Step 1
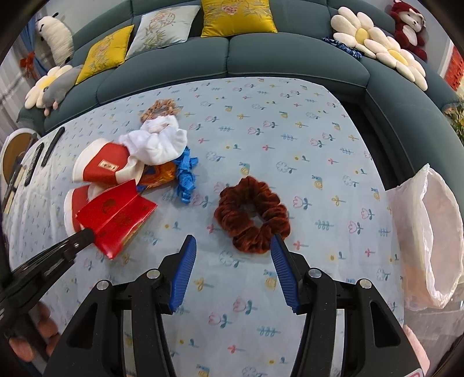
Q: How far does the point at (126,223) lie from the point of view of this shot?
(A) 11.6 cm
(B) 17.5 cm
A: B
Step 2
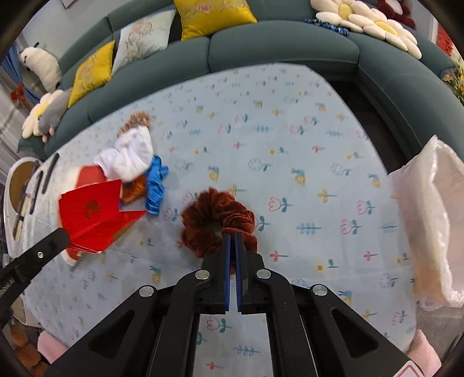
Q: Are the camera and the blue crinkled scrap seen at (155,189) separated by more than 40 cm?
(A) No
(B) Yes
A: A
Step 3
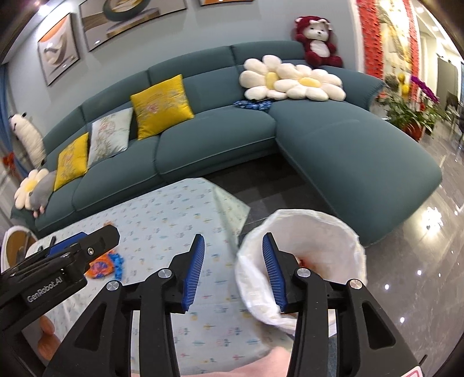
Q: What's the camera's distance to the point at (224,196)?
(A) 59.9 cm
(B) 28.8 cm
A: A
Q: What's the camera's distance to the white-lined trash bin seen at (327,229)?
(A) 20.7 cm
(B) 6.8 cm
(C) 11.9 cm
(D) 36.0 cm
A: D
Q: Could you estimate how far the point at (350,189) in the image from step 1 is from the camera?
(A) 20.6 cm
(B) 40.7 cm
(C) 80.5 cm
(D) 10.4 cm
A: A
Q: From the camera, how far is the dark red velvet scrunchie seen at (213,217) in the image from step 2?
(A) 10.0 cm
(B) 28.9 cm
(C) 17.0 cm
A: C
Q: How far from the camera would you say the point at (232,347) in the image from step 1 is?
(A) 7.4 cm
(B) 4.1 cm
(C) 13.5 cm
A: C
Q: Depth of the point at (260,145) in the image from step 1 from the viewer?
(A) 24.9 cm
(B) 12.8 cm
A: A
